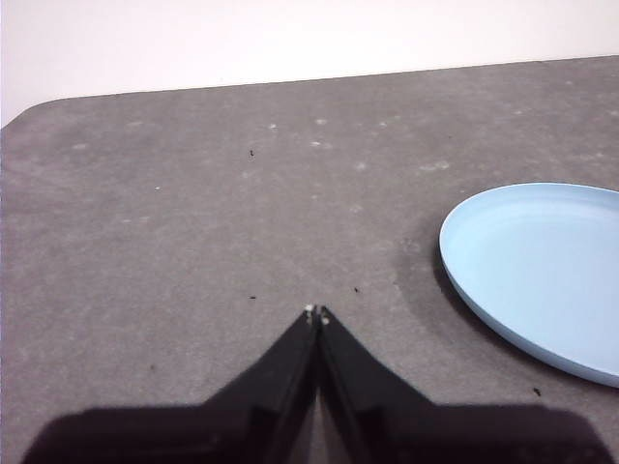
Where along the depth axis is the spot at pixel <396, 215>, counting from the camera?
approx. 15.2 in
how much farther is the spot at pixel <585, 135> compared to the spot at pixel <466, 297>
approx. 9.6 in
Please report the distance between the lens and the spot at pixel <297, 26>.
approx. 27.1 in
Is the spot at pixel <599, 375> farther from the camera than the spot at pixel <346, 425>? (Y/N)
Y
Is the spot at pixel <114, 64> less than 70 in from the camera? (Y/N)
Y
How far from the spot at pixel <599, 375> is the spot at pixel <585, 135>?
approx. 15.1 in
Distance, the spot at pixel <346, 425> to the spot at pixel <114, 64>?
approx. 29.1 in
